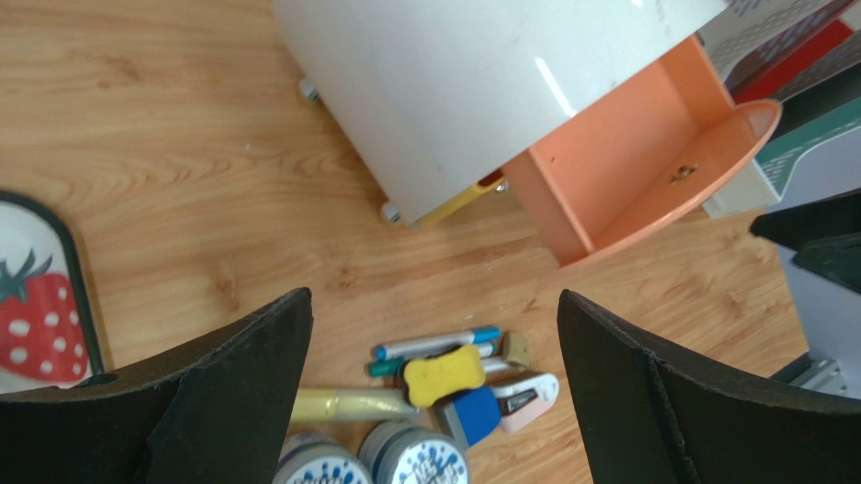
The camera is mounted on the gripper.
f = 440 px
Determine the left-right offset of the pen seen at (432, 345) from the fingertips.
4 millimeters to the left.
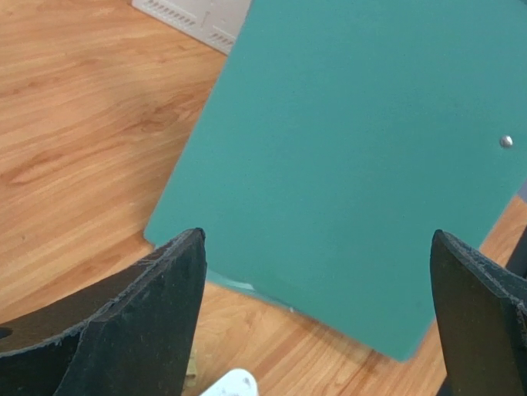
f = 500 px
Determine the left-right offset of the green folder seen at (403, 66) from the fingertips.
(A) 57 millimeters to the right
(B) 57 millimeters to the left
A
